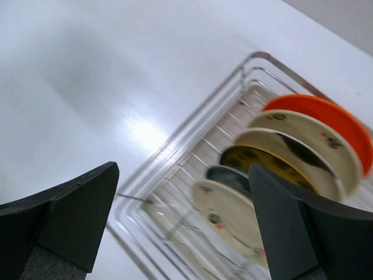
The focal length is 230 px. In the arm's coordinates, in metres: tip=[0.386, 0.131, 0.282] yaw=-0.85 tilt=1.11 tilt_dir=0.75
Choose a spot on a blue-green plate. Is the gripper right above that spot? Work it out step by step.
Blue-green plate: pixel (228, 175)
Spot straight below the gripper: (194, 182)
Error right in the picture ≈ 0.043 m
Error up in the picture ≈ 0.007 m
Picture right, in the arm's axes = (cos(yaw), sin(yaw)) = (cos(-0.85), sin(-0.85)) = (0.660, -0.751)
Picture up, in the arm's axes = (-sin(yaw), cos(yaw)) = (0.751, 0.660)
Move = error right × picture right + error up × picture up = 0.043 × (0.660, -0.751) + 0.007 × (0.751, 0.660) = (0.034, -0.028) m
New position = tip + move = (0.386, 0.131) + (0.034, -0.028) = (0.420, 0.103) m
Distance to move = √(0.034² + (-0.028)²) = 0.044 m
Lined up (within 0.02 m)? 0.044 ≥ 0.02, so no
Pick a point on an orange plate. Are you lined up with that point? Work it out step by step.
Orange plate: pixel (325, 114)
Spot straight below the gripper: (194, 182)
Error right in the picture ≈ 0.146 m
Error up in the picture ≈ 0.069 m
Picture right, in the arm's axes = (cos(yaw), sin(yaw)) = (cos(-0.85), sin(-0.85)) = (0.660, -0.751)
Picture up, in the arm's axes = (-sin(yaw), cos(yaw)) = (0.751, 0.660)
Move = error right × picture right + error up × picture up = 0.146 × (0.660, -0.751) + 0.069 × (0.751, 0.660) = (0.148, -0.064) m
New position = tip + move = (0.386, 0.131) + (0.148, -0.064) = (0.534, 0.067) m
Distance to move = √(0.148² + (-0.064)²) = 0.161 m
Lined up (within 0.02 m)? 0.161 ≥ 0.02, so no
